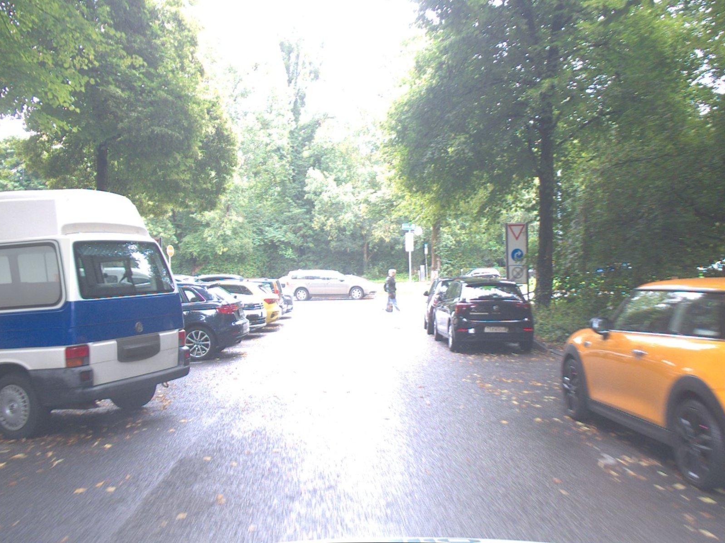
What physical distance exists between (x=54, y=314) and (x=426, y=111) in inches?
578

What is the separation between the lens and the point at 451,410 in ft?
26.7

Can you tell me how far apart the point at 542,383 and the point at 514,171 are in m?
12.0

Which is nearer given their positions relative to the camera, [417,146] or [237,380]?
[237,380]

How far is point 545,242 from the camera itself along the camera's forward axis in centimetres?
2060

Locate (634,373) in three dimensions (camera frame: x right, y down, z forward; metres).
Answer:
(2.34, 0.84, 6.24)

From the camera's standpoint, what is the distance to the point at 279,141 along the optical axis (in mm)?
68590

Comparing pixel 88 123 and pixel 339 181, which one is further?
pixel 339 181

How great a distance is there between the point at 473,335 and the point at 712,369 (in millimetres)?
9434

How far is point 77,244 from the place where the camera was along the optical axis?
23.5 feet

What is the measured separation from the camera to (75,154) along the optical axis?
2370cm

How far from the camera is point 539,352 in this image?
47.0 ft

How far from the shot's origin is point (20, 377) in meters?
6.82

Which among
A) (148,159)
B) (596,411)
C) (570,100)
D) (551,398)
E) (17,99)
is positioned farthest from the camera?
(570,100)

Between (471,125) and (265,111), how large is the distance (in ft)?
159

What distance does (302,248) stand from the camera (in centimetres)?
7867

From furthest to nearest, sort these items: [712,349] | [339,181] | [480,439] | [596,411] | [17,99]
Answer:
[339,181] → [17,99] → [596,411] → [480,439] → [712,349]

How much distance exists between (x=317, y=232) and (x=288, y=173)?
6.45 m

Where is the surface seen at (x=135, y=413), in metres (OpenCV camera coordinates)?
(-2.51, 1.50, 8.18)

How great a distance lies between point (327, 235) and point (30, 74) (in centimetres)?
6398

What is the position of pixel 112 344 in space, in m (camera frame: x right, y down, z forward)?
(-2.42, 0.67, 7.18)

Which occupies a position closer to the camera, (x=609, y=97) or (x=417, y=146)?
(x=609, y=97)

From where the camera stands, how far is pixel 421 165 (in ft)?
66.3
